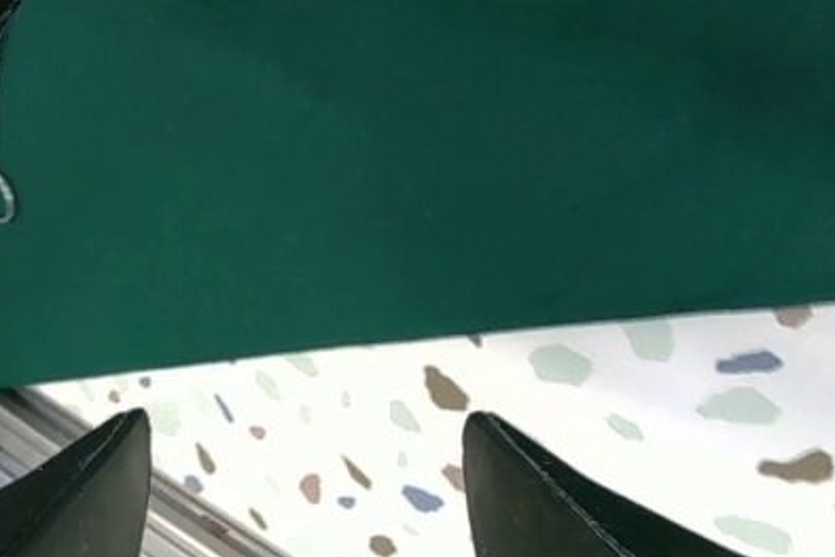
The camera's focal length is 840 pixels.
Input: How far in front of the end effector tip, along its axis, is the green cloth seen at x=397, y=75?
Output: 12.8 cm.
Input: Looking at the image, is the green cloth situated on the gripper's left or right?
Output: Right.
